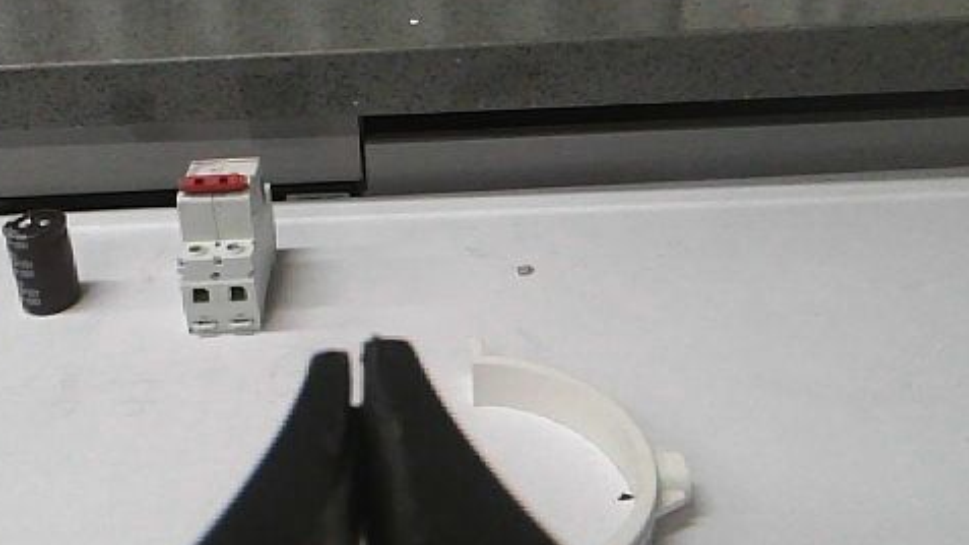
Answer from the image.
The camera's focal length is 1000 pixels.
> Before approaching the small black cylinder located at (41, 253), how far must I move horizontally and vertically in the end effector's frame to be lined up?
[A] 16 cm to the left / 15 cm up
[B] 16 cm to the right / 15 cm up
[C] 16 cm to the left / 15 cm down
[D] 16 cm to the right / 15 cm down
C
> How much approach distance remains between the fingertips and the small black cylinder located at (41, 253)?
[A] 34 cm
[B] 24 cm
A
